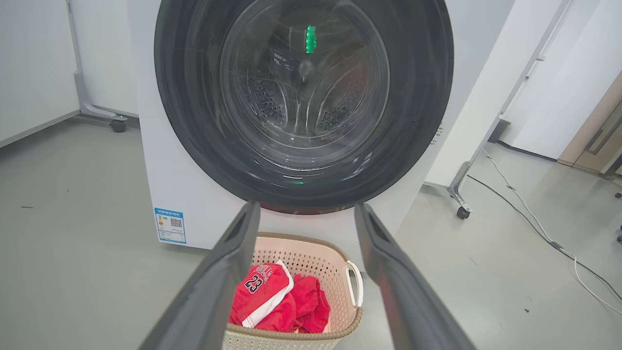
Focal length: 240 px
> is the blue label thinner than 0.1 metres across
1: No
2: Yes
2: Yes
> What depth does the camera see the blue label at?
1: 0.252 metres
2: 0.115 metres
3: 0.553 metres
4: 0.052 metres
3: 0.553 metres
